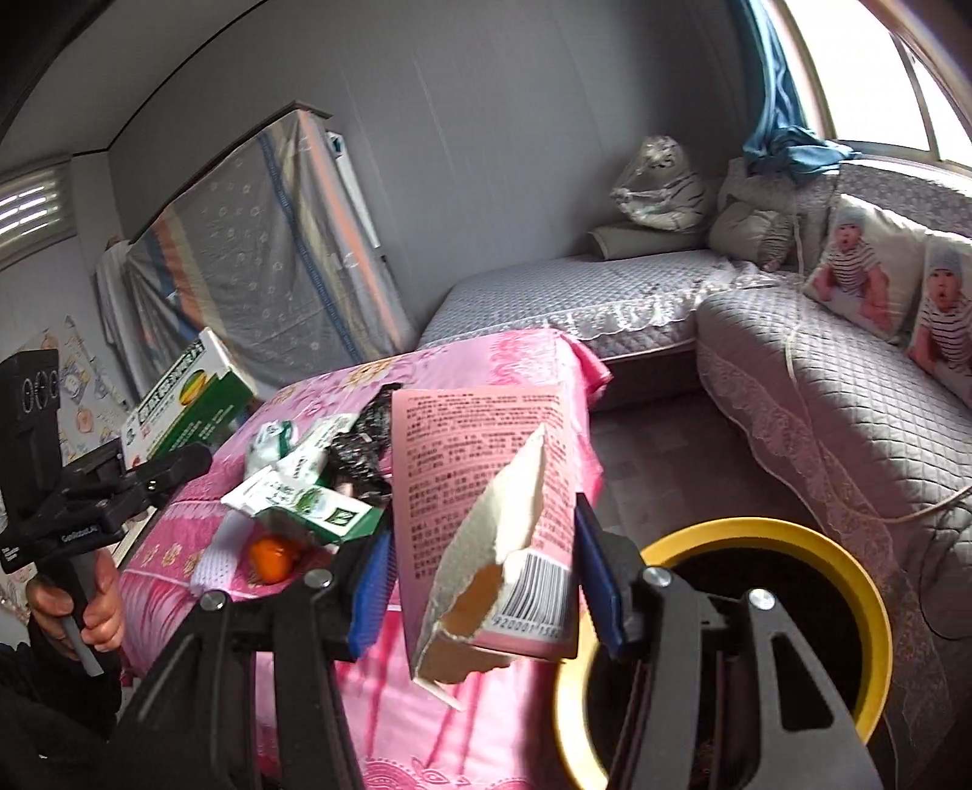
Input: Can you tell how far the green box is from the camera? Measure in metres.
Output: 0.152
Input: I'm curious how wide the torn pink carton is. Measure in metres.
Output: 0.050
